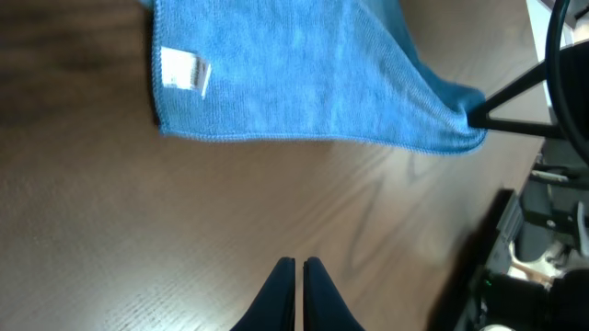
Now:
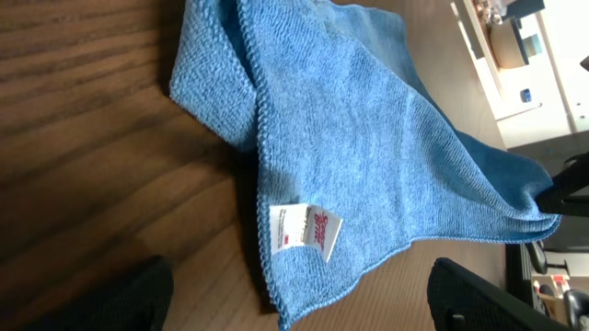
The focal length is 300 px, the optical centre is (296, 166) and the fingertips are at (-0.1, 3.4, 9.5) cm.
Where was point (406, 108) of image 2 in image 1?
[344, 10]
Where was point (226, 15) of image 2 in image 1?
out of view
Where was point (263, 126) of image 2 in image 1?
out of view
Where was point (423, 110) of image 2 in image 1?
[367, 22]
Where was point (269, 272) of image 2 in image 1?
[158, 94]
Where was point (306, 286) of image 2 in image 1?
[198, 118]
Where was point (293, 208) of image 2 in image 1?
[184, 54]
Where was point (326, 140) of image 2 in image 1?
[234, 17]
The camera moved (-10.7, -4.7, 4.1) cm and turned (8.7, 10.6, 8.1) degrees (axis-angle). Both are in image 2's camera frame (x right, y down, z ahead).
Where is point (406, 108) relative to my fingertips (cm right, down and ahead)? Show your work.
In image 1: (344, 10)
Lens distortion: small
With the camera's turn undone = (344, 10) rotated by (-8.7, -10.6, -8.1) degrees = (269, 64)
Parallax in x = 269 − 406 = -137 px
Pixels from centre = 269 − 296 = -27 px
Depth = (focal length × move right − pixels from centre × move ahead) / parallax = (300 × (-10.7) − (-27) × 4.1) / (-137) = (-3210 − (-110.7)) / (-137) = -3099.3 / (-137) = 22.6 cm
Right of the camera = (x − centre x) × depth / focal length = (406 − 296) × 22.6 / 300 = 8.3 cm
Down from the camera = (y − centre y) × depth / focal length = (108 − 166) × 22.6 / 300 = -4.4 cm
From the fingertips = (right, down, depth) − fingertips = (8.3, -4.4, 22.6) − (-0.1, 3.4, 9.5) = (8.4, -7.8, 13.1) cm
Between the fingers? no
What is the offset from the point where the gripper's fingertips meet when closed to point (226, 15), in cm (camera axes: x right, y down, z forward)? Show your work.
In image 1: out of view, so can't triangulate
Depth by eye ≈ 11.6 cm
Right of the camera = (x − centre x) × depth / focal length = (226 − 296) × 11.6 / 300 = -2.7 cm
Down from the camera = (y − centre y) × depth / focal length = (15 − 166) × 11.6 / 300 = -5.8 cm
From the fingertips = (right, down, depth) − fingertips = (-2.7, -5.8, 11.6) − (-0.1, 3.4, 9.5) = (-2.6, -9.2, 2.1) cm
Between the fingers? no
